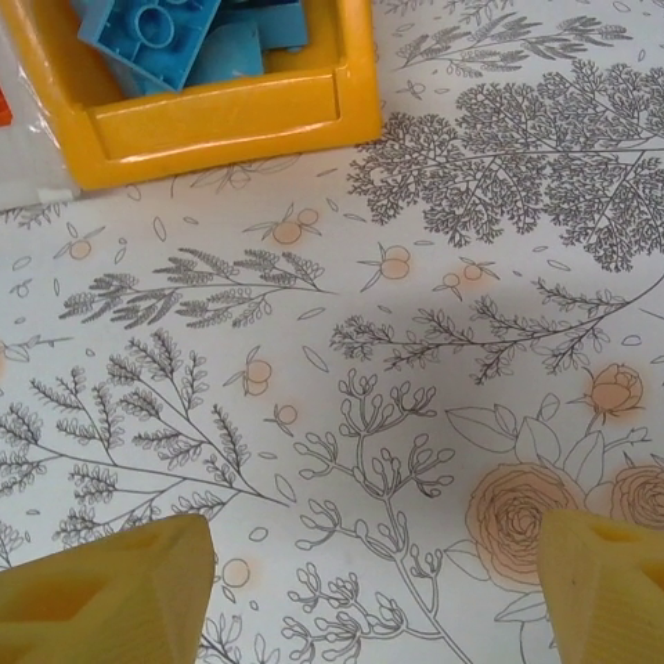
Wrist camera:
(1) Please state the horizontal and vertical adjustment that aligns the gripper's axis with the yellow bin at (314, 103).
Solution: Left: 2.0 cm, then up: 6.4 cm.
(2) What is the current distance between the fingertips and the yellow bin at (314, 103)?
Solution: About 16.2 cm.
